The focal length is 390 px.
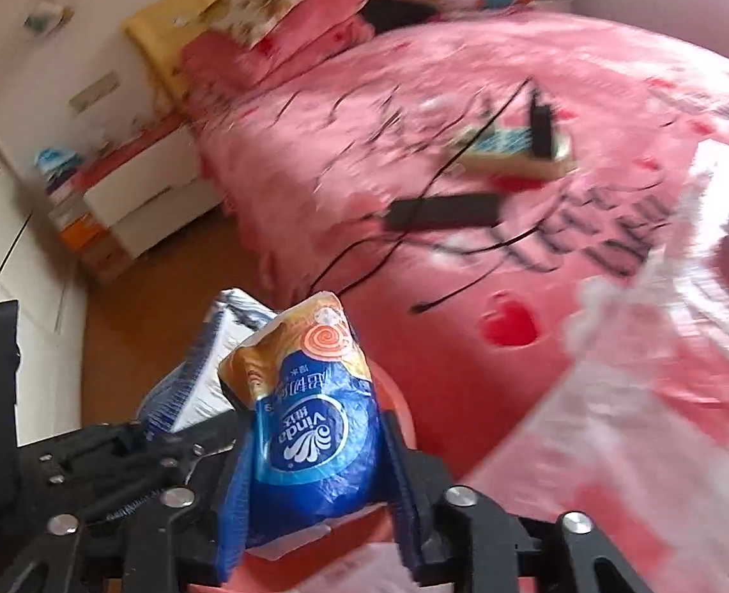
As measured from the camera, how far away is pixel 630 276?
314 millimetres

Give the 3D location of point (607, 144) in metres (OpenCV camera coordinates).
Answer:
(0.376, -0.234, 0.486)

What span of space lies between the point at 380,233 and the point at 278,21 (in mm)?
1144

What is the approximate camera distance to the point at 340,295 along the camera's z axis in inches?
17.62

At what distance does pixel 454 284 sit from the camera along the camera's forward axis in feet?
1.186

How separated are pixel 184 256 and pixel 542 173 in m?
1.451

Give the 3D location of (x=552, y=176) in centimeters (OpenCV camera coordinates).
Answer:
(24.7, -15.8, 45.8)

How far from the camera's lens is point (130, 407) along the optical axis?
3.366 ft

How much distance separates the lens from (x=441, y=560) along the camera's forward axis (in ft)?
0.197

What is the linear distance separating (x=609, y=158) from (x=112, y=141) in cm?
193.9

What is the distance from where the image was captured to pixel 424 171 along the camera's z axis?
0.539 m

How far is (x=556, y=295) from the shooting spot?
1.047ft

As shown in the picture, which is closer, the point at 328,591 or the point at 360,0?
the point at 328,591

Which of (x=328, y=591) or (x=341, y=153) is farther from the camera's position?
(x=341, y=153)

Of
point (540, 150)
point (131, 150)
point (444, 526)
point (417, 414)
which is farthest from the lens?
point (131, 150)

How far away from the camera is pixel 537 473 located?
0.151 metres

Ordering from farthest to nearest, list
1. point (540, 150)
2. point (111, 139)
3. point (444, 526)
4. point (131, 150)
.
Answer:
point (111, 139), point (131, 150), point (540, 150), point (444, 526)

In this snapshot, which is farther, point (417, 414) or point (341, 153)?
point (341, 153)

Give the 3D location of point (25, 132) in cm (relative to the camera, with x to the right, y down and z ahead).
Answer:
(-155.8, -82.8, 122.0)

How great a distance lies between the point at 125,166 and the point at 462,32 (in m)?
1.372

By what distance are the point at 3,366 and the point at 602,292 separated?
16.00 inches

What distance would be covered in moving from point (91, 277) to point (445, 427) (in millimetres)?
1975

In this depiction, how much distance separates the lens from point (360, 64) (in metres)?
1.137
